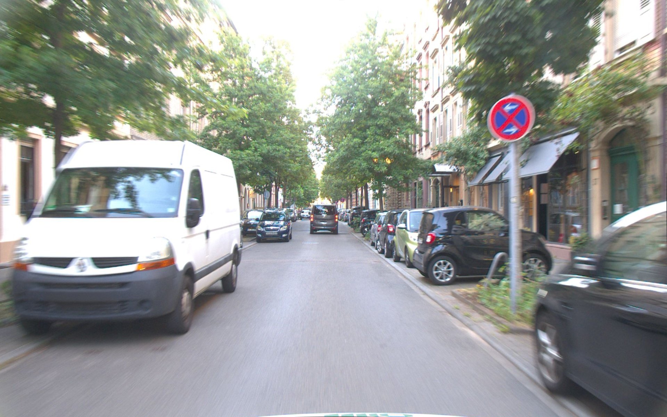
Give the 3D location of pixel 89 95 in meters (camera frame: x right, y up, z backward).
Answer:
(-3.59, 1.50, -8.05)

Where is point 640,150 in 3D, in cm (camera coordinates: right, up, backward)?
(604, 103, -1124)

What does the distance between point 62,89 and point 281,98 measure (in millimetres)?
20451

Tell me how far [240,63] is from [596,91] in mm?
6950

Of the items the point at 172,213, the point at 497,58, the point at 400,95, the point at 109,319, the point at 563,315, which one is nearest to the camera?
the point at 563,315

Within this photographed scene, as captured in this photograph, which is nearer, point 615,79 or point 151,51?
point 151,51

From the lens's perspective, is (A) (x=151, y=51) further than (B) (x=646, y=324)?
Yes

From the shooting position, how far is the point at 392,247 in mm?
18288

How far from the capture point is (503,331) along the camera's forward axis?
718cm

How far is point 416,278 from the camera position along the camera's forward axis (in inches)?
506

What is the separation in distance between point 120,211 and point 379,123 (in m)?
21.6

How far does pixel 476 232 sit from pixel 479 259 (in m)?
0.53

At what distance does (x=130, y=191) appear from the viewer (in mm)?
8238

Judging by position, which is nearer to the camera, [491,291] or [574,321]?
[574,321]

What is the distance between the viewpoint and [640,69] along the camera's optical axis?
11.1 m

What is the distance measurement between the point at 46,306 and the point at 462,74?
6441mm

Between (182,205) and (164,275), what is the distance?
36.1 inches

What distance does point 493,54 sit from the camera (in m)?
7.94

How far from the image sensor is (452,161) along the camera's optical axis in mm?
23622

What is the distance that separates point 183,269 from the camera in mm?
6655

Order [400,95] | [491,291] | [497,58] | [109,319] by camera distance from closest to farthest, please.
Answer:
[109,319] → [497,58] → [491,291] → [400,95]

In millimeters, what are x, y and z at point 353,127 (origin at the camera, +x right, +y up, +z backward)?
(725, 3682, -27868)

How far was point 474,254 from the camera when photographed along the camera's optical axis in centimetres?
1149
